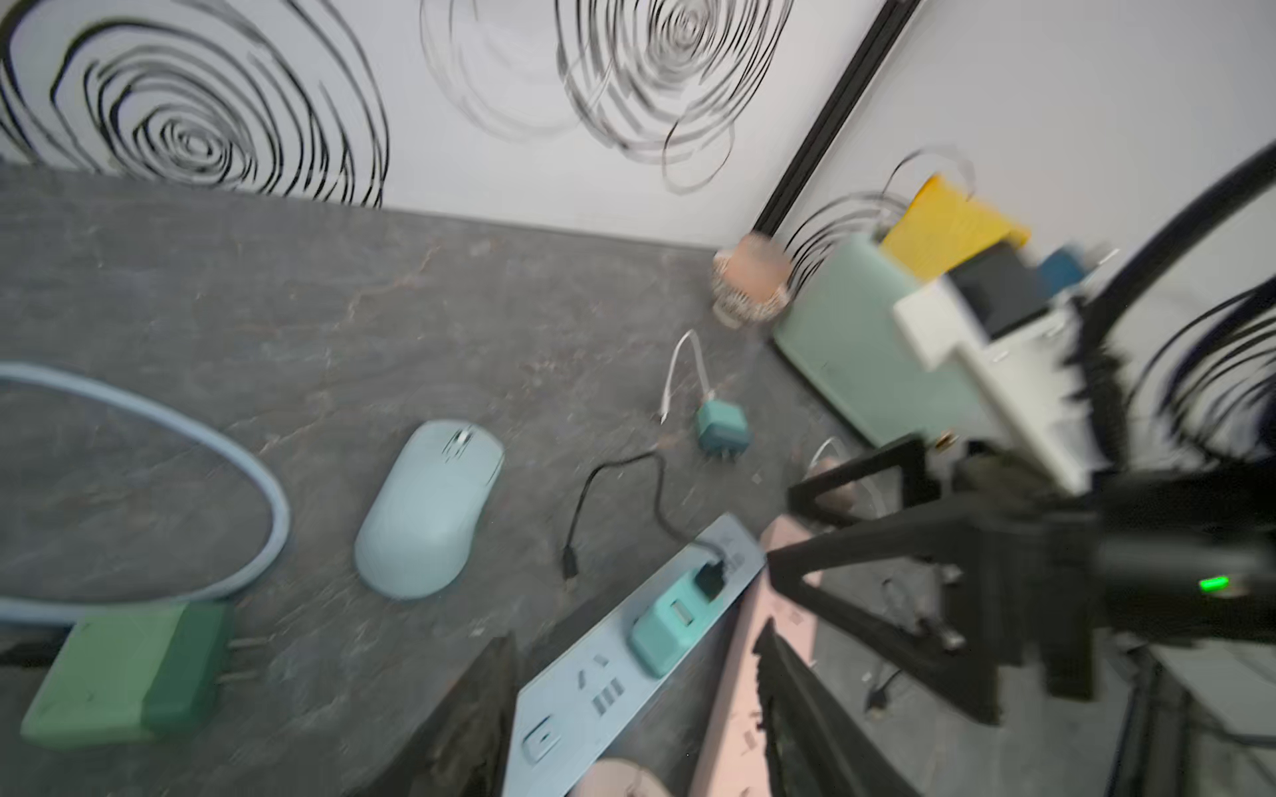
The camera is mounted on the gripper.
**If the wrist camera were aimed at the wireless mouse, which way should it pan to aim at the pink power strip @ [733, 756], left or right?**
right

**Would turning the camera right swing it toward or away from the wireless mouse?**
away from

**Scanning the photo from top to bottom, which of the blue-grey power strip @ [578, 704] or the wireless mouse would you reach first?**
the wireless mouse

